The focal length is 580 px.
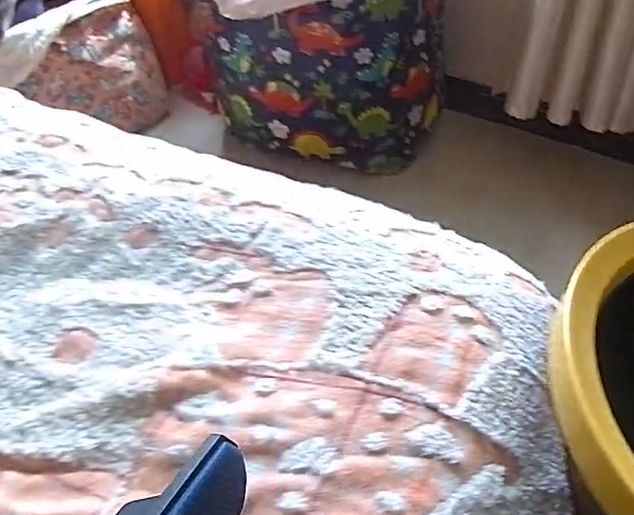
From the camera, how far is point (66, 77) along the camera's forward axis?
118.4cm

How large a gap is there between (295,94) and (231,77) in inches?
6.60

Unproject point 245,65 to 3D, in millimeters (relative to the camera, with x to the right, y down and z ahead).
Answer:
(-163, -391, 1159)

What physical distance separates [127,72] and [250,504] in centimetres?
130.6

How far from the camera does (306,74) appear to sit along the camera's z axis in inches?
43.44

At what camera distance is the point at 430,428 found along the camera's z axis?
0.24m

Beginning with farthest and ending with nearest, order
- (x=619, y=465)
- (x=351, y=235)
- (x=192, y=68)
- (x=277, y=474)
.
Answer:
1. (x=192, y=68)
2. (x=351, y=235)
3. (x=277, y=474)
4. (x=619, y=465)

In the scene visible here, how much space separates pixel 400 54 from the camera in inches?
42.76

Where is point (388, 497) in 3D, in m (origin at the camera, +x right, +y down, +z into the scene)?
(0.025, 0.093, 0.213)

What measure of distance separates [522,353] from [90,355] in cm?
21.5

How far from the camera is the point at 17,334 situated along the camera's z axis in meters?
0.27

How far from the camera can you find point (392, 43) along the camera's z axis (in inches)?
41.84

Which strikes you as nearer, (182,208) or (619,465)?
(619,465)

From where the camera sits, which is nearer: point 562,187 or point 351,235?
point 351,235

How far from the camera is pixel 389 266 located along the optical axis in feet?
1.02

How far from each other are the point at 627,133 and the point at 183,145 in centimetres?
108.3

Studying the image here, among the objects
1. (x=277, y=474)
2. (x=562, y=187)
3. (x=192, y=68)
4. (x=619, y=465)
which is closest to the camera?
(x=619, y=465)

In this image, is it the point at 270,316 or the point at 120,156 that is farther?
the point at 120,156

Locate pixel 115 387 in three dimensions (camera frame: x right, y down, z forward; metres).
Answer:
(-0.092, 0.055, 0.244)

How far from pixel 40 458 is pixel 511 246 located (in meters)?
1.01

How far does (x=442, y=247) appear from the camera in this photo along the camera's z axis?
0.34 m

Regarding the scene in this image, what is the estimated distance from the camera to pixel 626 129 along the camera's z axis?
119.6 cm

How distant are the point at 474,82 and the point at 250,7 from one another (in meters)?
0.65
